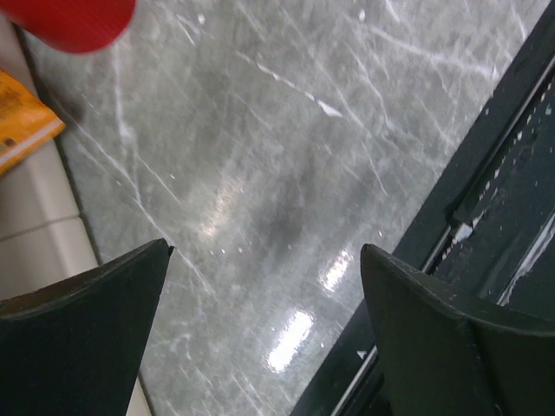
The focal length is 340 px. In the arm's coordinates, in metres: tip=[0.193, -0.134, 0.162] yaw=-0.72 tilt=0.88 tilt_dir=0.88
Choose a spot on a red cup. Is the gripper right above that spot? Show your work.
Red cup: at (75, 26)
Spot straight below the gripper: (276, 229)
Gap right in the image ≈ -0.160 m
Gap up in the image ≈ 0.163 m
Image right, in the arm's axes = (cos(yaw), sin(yaw)) = (cos(-0.72), sin(-0.72)) = (0.752, -0.659)
Image up, in the arm's axes = (-sin(yaw), cos(yaw)) = (0.659, 0.752)
Move = gap right × image right + gap up × image up = -0.160 × (0.752, -0.659) + 0.163 × (0.659, 0.752) = (-0.013, 0.228) m
Goal = tip + move = (0.193, -0.134) + (-0.013, 0.228) = (0.180, 0.094) m
Distance to move = √((-0.013)² + 0.228²) = 0.228 m
Lined up (within 0.02 m)? 0.228 ≥ 0.02, so no
